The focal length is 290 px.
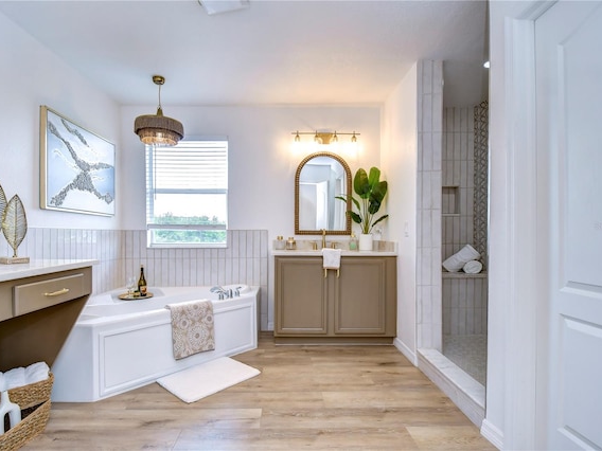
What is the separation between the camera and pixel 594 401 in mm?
1119

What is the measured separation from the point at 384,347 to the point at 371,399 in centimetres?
97

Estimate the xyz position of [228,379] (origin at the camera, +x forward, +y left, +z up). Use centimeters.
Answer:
(209, 53, -111)

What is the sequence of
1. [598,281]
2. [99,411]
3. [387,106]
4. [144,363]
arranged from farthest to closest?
[387,106]
[144,363]
[99,411]
[598,281]

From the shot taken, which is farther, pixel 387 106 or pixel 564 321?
pixel 387 106

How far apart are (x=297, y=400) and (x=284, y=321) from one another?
96cm

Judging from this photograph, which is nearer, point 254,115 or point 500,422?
point 500,422

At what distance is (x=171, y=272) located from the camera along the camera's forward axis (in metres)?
3.21

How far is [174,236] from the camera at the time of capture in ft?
10.7

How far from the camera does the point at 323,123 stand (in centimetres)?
330

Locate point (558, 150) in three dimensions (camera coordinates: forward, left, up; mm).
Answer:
(1246, -1065, 311)

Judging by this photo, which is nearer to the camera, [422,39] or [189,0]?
[189,0]

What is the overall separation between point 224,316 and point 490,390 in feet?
6.35

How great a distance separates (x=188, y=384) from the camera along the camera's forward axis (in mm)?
2006

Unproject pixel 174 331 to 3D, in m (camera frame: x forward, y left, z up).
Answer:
(2.18, 0.96, -0.81)

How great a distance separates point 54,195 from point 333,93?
2.61m

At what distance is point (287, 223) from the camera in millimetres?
3301

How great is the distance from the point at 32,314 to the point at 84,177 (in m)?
1.40

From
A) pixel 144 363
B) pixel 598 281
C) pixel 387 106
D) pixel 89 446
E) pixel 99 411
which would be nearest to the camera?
pixel 598 281

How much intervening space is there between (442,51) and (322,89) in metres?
1.05

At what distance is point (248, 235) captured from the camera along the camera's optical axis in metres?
3.27

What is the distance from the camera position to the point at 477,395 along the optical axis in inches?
66.3

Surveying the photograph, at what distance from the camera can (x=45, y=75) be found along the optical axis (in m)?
2.16
